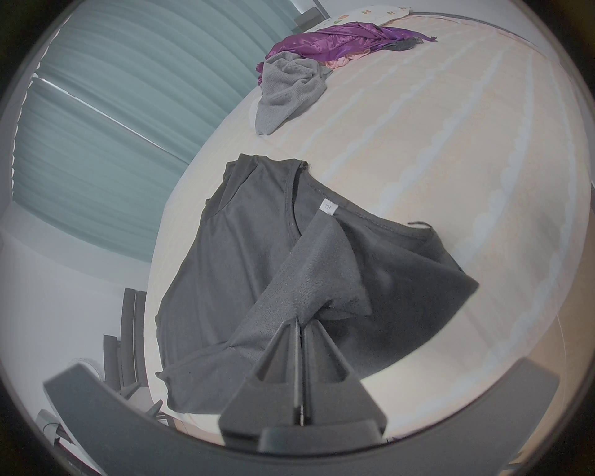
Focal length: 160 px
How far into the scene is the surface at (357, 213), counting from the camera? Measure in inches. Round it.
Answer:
5
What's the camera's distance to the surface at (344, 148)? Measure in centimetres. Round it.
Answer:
18
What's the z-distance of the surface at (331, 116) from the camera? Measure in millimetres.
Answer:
214
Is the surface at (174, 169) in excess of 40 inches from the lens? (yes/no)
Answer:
Yes
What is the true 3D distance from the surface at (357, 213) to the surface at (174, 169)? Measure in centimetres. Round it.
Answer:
174
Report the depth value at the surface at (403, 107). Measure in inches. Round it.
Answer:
6
